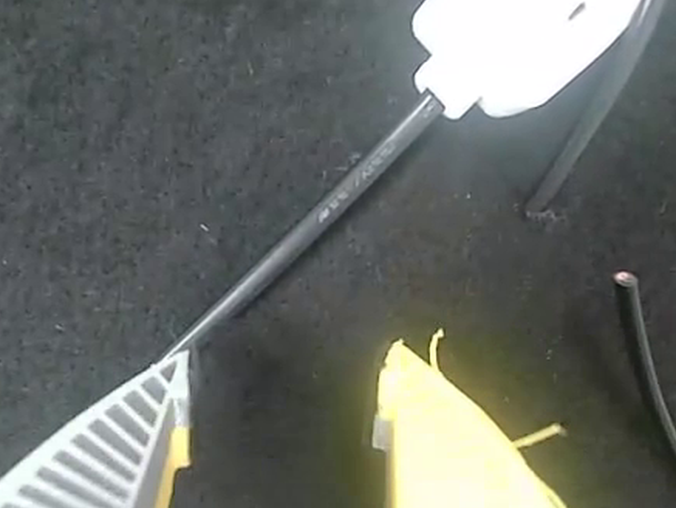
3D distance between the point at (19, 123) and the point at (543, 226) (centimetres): 10.5
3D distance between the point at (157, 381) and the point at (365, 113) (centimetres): 6.5
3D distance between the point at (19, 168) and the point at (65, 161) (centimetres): 0.9
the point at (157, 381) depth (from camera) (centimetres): 11.3
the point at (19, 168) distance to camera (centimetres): 12.8
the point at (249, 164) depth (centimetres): 13.6
